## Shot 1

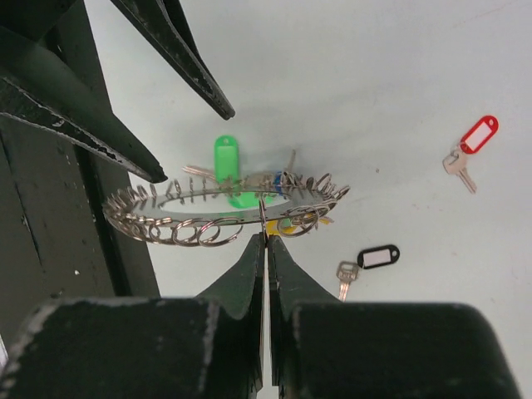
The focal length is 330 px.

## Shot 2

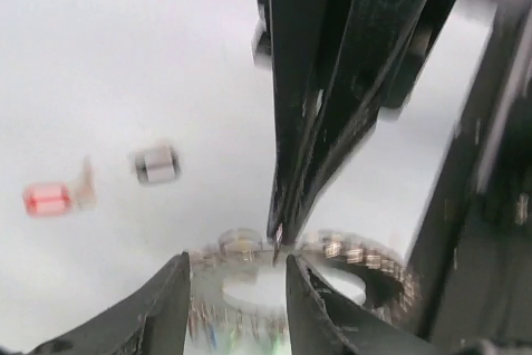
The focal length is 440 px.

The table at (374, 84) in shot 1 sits 32.7 cm from the camera.
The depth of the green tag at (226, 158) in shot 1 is 31.9 cm.
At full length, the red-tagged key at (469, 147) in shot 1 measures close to 4.8 cm.
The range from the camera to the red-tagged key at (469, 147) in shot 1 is 34.3 cm.
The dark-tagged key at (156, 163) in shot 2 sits 49.6 cm from the camera.
